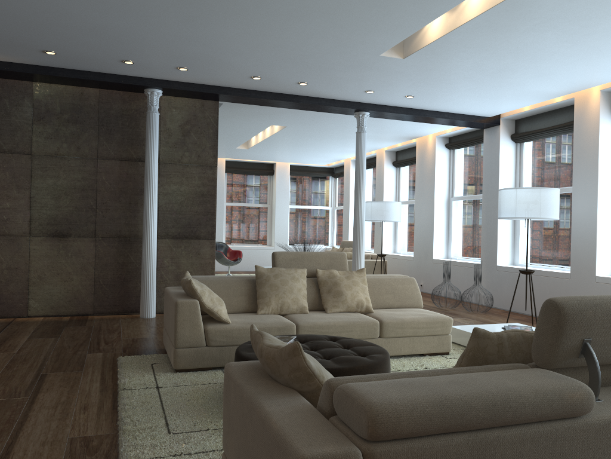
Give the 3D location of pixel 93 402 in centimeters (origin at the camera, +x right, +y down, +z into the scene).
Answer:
(-138, 113, 346)

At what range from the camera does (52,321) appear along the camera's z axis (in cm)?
633

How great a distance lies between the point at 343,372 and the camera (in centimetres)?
311

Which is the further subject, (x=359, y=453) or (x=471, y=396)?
(x=471, y=396)

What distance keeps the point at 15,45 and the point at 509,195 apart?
225 inches

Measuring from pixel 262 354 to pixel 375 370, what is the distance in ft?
4.78

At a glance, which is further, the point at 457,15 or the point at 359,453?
the point at 457,15

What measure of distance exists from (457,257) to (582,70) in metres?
4.58

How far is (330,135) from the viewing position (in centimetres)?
1027

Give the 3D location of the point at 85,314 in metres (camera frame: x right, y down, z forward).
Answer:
(-2.80, 1.08, 6.74)

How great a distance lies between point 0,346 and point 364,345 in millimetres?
3516

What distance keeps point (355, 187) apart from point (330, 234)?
7.85 m

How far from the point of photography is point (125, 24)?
15.9 feet

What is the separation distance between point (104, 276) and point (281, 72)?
3411 millimetres

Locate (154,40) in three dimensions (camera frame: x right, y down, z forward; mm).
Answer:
(-1494, -1867, 5247)

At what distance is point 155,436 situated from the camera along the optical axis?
9.40 ft

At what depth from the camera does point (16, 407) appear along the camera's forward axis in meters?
3.33

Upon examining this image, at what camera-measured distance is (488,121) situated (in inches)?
326

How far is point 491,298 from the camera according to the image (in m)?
8.45

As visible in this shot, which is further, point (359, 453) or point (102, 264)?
point (102, 264)

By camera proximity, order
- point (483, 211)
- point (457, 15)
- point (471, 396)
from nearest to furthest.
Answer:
point (471, 396) → point (457, 15) → point (483, 211)

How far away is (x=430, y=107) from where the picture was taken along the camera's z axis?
777 centimetres

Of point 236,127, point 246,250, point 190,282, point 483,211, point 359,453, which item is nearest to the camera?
point 359,453
